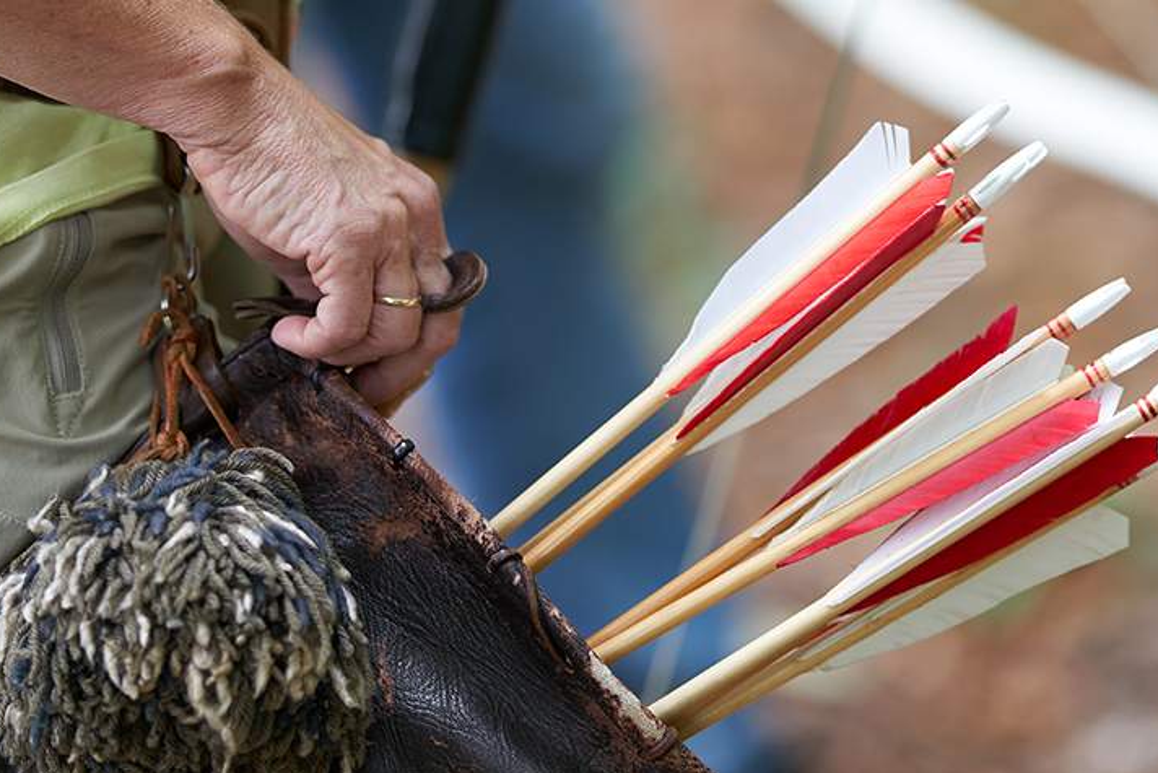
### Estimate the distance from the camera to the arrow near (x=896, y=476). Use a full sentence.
The distance from the camera to the arrow near (x=896, y=476) is 715 millimetres.

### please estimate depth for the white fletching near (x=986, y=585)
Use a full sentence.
Measured from the camera, the white fletching near (x=986, y=585) is 731 millimetres away.

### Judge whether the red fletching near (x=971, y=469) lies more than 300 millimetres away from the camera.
Yes

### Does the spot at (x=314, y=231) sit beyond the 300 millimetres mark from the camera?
Yes

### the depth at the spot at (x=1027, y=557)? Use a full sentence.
From where the picture was taken, the spot at (x=1027, y=557) is about 727 millimetres away.

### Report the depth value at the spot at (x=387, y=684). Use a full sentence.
From where the picture was taken, the spot at (x=387, y=684) is about 706 millimetres away.

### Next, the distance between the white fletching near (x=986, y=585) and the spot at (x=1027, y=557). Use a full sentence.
Measured point to point, the white fletching near (x=986, y=585) and the spot at (x=1027, y=557) are 16 millimetres apart.

